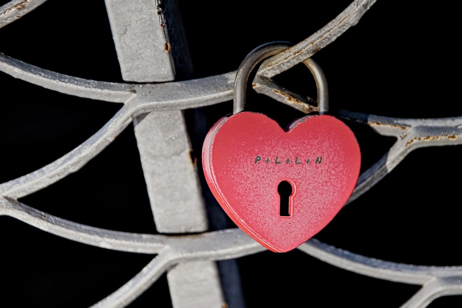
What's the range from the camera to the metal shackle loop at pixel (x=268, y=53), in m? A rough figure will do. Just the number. 0.18
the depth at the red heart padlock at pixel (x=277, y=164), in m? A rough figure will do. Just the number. 0.18
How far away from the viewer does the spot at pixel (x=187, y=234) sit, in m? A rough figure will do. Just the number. 0.21
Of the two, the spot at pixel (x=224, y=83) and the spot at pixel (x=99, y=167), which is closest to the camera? spot at pixel (x=224, y=83)
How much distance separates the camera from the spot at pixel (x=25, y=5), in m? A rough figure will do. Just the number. 0.18
